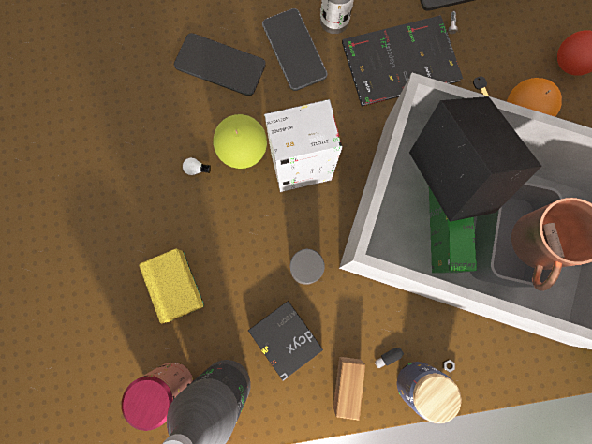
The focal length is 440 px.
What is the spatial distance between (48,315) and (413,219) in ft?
1.971

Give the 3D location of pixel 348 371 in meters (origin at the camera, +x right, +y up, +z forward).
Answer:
(0.076, -0.215, 0.633)

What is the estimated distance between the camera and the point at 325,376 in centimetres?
67.9

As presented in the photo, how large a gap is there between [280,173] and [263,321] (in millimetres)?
225

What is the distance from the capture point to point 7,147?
73.5 centimetres

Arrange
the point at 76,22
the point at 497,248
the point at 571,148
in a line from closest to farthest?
1. the point at 571,148
2. the point at 497,248
3. the point at 76,22

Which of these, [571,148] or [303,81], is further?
[303,81]

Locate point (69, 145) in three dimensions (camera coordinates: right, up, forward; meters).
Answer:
(-0.378, 0.128, 0.736)

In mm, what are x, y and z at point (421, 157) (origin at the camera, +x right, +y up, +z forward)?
(171, 88, 600)

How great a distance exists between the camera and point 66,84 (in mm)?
753

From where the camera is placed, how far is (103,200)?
72.2cm

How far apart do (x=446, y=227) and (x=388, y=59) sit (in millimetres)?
313

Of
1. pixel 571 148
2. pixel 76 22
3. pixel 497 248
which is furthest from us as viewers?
pixel 76 22

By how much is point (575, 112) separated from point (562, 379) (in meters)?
0.440

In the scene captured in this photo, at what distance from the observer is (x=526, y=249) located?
1.953ft

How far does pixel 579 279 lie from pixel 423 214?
26.5 cm

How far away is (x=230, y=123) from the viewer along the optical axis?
0.665 m

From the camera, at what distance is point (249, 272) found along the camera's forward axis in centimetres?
70.4

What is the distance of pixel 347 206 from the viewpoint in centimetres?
72.1

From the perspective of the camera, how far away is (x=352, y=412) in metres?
0.624

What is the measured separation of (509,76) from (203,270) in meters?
0.614
